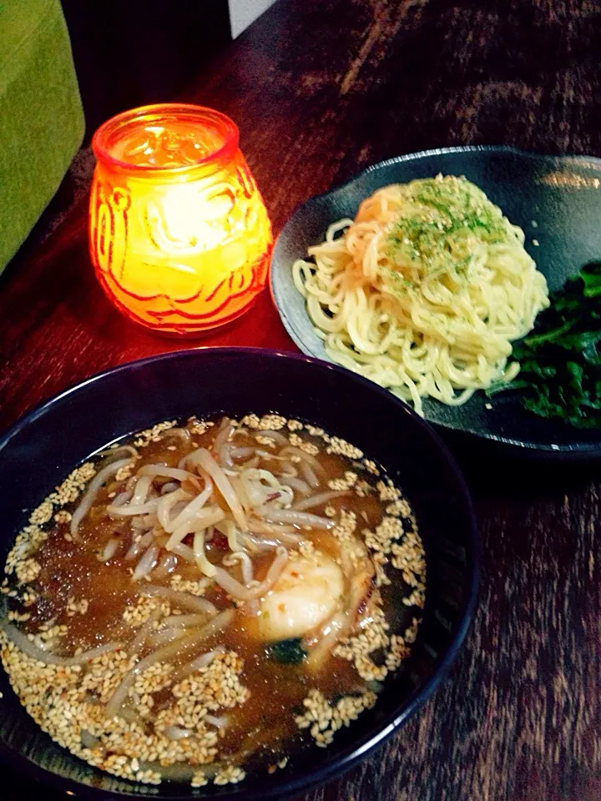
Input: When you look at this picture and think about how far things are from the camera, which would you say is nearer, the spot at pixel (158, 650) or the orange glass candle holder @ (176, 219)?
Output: spot at pixel (158, 650)
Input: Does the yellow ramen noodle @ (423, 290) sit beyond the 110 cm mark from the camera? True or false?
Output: false
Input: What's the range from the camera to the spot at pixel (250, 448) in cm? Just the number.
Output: 40.7
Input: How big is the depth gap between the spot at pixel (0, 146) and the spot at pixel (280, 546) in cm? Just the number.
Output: 18.0
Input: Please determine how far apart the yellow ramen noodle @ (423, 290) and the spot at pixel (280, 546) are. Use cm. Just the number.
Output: 17.1
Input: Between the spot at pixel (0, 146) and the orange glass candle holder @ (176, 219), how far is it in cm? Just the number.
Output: 18.5
